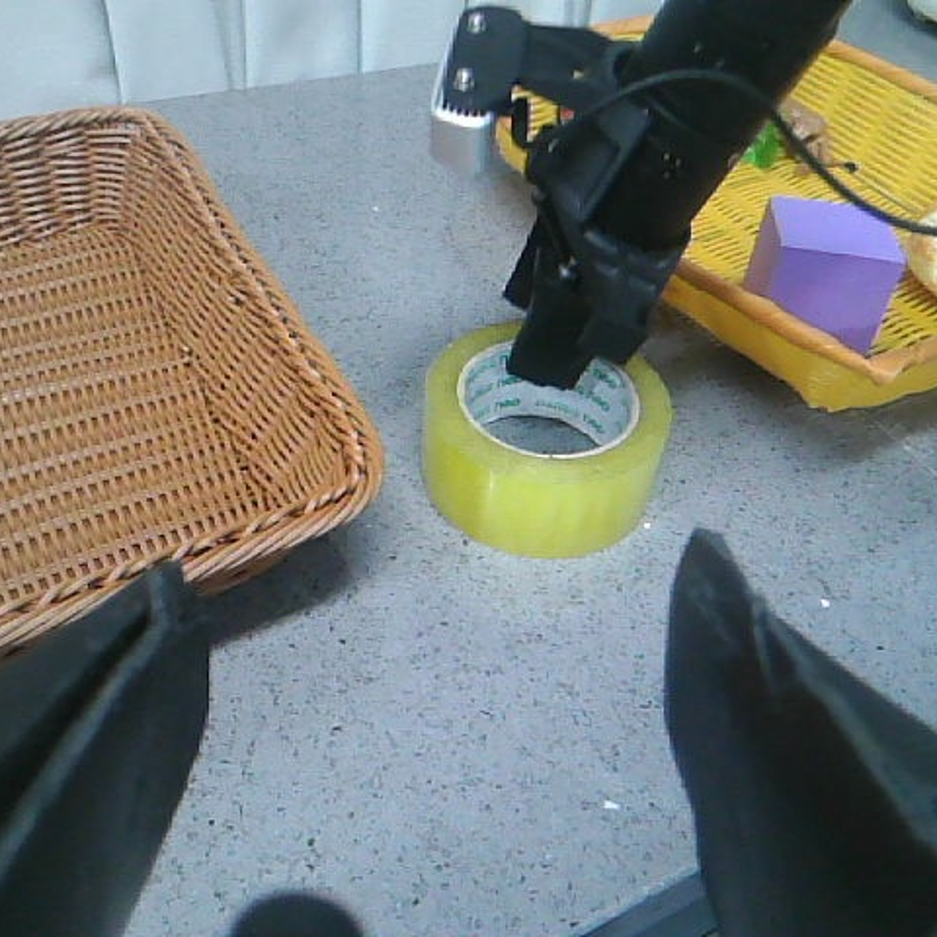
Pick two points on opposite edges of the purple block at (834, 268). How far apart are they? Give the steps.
Real size: about 7.2 cm
Edge pixels: (760, 231), (891, 297)
Size in the image = sqrt((891 - 760)^2 + (297 - 231)^2) = 147 px
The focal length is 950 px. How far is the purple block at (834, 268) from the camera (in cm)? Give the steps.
Depth = focal length * real size / size in the image = 950 * 7.2 / 147 = 46.5 cm
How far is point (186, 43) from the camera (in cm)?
69.7
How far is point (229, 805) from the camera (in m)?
0.330
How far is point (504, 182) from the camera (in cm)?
66.1
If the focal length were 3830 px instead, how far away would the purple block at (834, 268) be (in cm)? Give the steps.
Depth = focal length * real size / size in the image = 3830 * 7.2 / 147 = 187.6 cm
